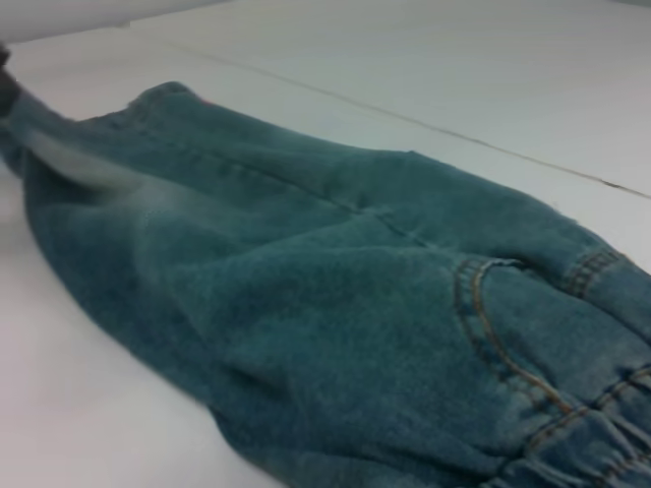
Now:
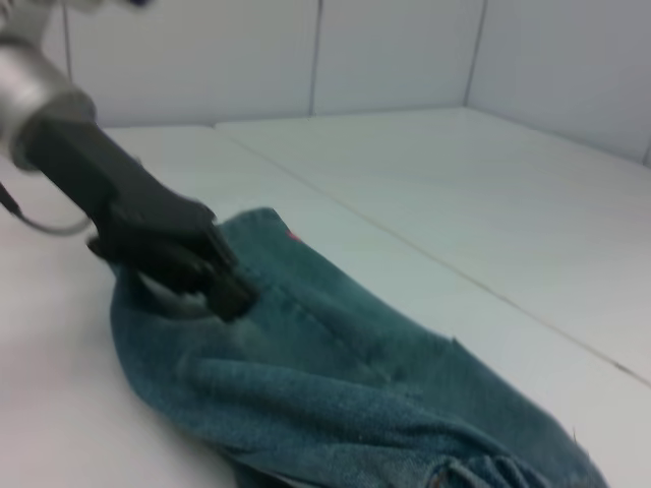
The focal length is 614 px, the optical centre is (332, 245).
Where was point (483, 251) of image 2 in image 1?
[445, 101]
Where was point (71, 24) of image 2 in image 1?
out of view
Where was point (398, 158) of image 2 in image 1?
[340, 27]
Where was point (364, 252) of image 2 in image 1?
[316, 121]
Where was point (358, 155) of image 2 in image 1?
[296, 30]
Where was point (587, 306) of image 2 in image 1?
[564, 136]
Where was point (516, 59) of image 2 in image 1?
out of view
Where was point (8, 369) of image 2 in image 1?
out of view
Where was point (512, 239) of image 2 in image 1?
[474, 86]
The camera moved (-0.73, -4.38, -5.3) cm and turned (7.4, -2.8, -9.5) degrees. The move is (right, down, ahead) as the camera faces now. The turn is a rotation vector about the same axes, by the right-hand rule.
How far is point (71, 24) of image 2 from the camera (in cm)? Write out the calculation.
Same point in image 1: out of view, so can't triangulate
Estimated depth ≈ 79.9 cm
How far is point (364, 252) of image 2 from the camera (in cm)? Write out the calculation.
Same point in image 1: (316, 121)
Lens distortion: small
Without the rotation = (316, 121) rotated by (-7.4, 2.8, 9.5) degrees = (360, 203)
Parallax in y = 203 − 252 = -49 px
Pixels from centre = 203 − 245 = -42 px
Depth = (focal length × move down − pixels from centre × move ahead) / parallax = (614 × (-4.38) − (-42) × (-5.3)) / (-49) = (-2689.32 − 222.6) / (-49) = -2911.92 / (-49) = 59.4 cm
